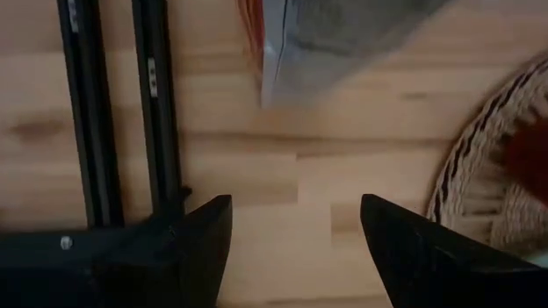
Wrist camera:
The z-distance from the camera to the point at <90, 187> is 22.9 centimeters.
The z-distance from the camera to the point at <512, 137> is 24.2 centimeters.
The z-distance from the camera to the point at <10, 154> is 23.4 centimeters.
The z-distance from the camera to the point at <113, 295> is 3.9 centimeters.
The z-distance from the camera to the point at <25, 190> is 23.6 centimeters.
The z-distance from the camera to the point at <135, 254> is 6.0 centimeters.
